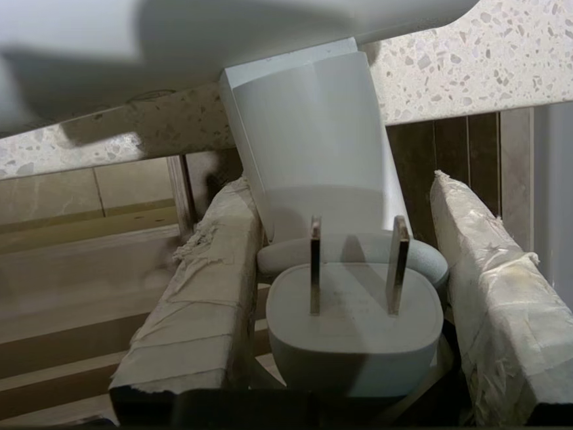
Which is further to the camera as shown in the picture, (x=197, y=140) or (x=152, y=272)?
(x=152, y=272)

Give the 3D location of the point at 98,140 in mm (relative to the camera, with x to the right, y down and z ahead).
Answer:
(-72, -29, 166)

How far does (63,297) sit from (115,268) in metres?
0.09

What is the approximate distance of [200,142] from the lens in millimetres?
172

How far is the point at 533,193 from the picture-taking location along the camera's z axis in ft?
1.59

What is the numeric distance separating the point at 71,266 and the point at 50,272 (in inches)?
1.28

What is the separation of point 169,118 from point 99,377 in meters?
0.62

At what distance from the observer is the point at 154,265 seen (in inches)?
29.01

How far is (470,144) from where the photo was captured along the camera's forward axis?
534mm

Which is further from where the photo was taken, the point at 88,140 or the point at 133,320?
the point at 133,320

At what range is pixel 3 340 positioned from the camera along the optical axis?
70.0 cm

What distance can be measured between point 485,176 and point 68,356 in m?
0.67

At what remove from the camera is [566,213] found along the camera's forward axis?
482mm

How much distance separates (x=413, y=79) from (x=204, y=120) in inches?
3.62

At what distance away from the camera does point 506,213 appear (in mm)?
501

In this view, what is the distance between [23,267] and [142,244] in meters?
0.18

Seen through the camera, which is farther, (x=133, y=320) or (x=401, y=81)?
(x=133, y=320)

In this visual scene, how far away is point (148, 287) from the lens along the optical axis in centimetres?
73.4

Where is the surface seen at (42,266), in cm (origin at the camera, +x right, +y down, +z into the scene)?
(-38.9, 8.2, 69.9)

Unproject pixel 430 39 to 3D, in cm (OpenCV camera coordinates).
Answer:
(6.3, -7.7, 18.1)

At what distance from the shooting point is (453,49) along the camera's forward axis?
18.4 centimetres
